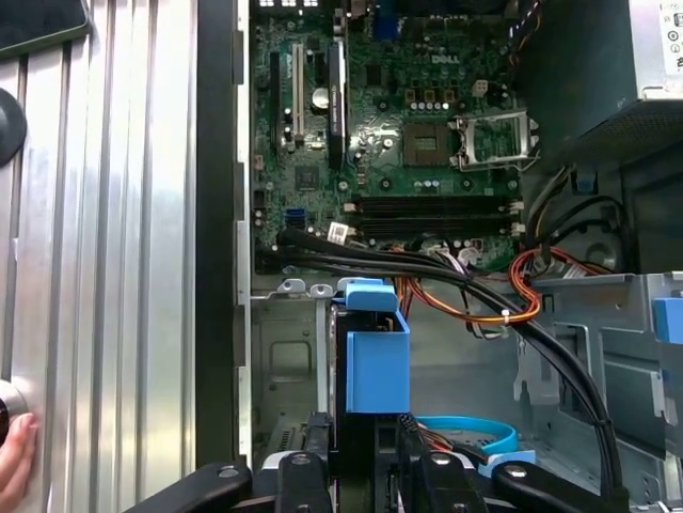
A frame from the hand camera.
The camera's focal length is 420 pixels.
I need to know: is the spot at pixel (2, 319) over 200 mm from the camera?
yes
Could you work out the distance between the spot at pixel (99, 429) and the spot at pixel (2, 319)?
roughly 13.1 cm
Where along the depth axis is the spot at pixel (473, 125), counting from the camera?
roughly 38.6 cm
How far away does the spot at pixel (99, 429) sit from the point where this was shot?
roughly 37.0 cm
